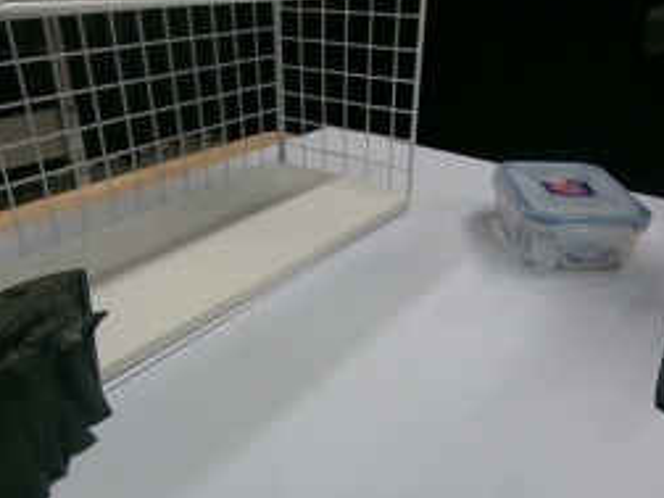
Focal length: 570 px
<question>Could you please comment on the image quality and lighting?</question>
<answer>Slightly blurry, dim, with a dark background</answer>
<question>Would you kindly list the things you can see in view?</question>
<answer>Lidded clear plastic box, white wire rack, pale board, white tabletop, dark gripper parts</answer>
<question>Which of the two, the container at (567, 214) or the surface at (494, 451), is further from the camera? Use a full sentence.</question>
<answer>As for the container at (567, 214) and the surface at (494, 451), the farther away is the container at (567, 214).</answer>
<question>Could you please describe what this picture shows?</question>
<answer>A clear plastic box with a blue-edged lid sits on a white surface beside a white wire-grid rack with a pale board at its base, with dark gripper parts at the edges of the view.</answer>
<question>How far do you reckon the container at (567, 214) is from the surface at (494, 451) in cm? Roughly is fine. Use a full sentence.</question>
<answer>The distance of the container at (567, 214) from the surface at (494, 451) is about 21 centimetres.</answer>
<question>Camera distance of the surface at (588, 333) in cm? Roughly is fine. Use a full sentence.</question>
<answer>The camera is separated from the surface at (588, 333) by 36 centimetres.</answer>
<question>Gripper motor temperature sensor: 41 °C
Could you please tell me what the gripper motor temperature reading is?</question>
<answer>The gripper motor temperature reading is 41 °C.</answer>
